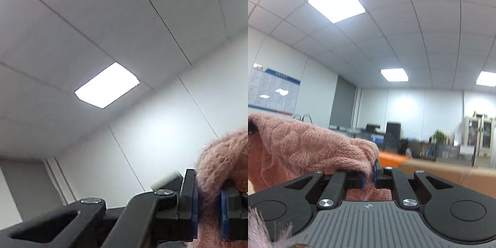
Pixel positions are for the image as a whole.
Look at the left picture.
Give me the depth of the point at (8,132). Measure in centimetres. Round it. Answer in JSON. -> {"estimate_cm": 339}
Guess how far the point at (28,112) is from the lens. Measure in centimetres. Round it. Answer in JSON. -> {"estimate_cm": 324}
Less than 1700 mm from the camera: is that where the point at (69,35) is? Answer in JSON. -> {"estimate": false}
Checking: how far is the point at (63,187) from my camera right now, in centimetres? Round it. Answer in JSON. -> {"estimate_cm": 443}
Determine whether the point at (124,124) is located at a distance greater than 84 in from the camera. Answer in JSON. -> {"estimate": true}
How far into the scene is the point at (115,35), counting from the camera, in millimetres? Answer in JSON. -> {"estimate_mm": 2763}
